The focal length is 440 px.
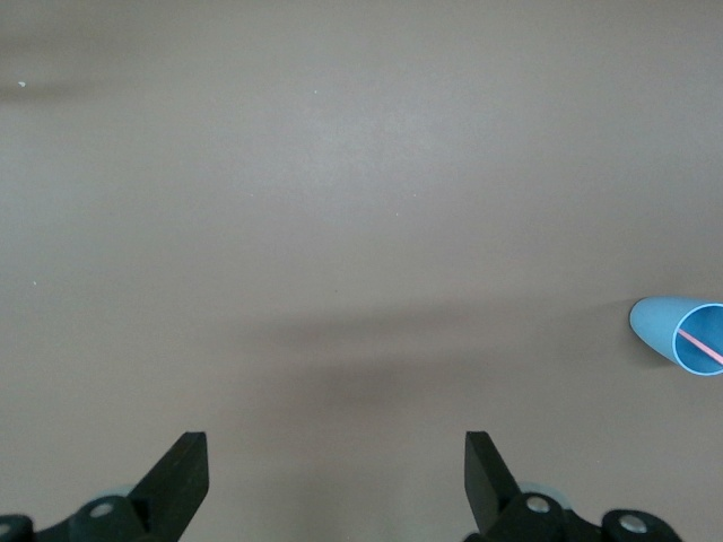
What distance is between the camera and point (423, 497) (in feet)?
2.01

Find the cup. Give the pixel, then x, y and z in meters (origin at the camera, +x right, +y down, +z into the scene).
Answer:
(680, 330), at (0.364, 0.063, 0.500)

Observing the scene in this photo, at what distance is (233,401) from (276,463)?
0.354 feet

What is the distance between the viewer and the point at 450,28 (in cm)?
49.8

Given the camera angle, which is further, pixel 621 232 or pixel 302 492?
pixel 302 492

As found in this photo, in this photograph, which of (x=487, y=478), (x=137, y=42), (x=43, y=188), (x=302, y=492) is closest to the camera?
(x=487, y=478)

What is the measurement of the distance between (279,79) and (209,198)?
0.17 m

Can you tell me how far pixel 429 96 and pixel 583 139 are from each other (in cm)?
19.1

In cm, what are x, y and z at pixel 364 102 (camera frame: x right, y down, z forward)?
(-0.1, -20.5, 51.4)

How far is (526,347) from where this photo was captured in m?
0.57

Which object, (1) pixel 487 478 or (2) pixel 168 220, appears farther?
(2) pixel 168 220

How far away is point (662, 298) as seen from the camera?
0.53 m

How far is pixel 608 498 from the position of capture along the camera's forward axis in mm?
608

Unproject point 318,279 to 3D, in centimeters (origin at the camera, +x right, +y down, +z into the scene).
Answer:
(-6.0, 0.5, 55.6)

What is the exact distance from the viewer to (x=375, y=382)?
581 millimetres

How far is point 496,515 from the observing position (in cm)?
11.4

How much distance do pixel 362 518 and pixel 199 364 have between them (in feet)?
1.04

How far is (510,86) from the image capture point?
20.02 inches
